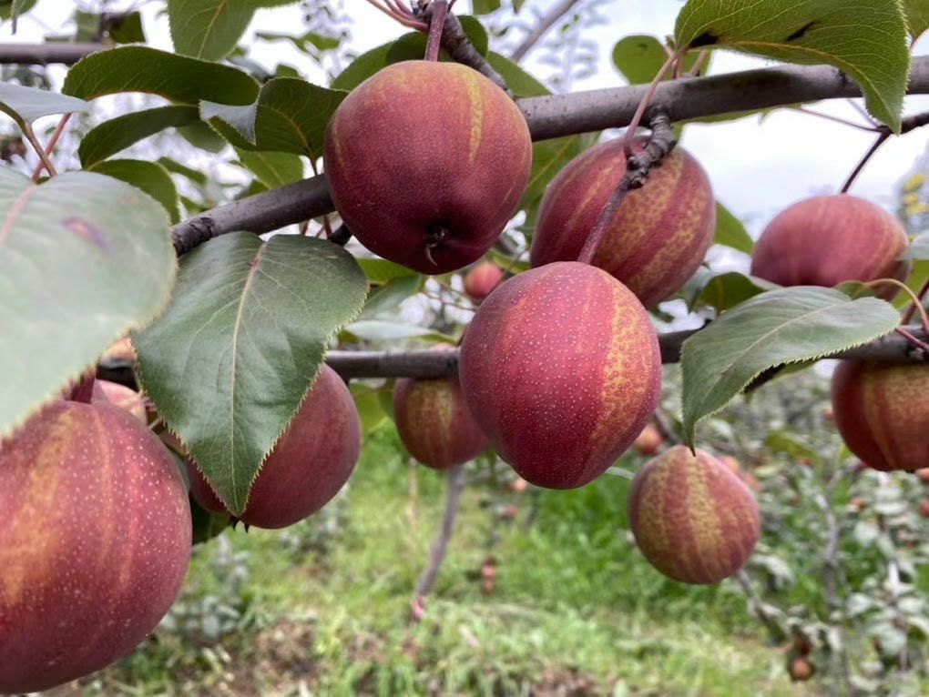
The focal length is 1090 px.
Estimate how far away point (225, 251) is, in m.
0.374
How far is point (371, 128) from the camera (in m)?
0.363
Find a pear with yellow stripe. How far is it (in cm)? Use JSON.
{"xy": [561, 371], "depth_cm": 35.0}
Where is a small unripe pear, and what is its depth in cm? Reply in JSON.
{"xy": [693, 517], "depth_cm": 55.8}
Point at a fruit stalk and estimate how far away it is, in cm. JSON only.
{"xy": [632, 178], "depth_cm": 39.1}
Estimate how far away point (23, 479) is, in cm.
31.3
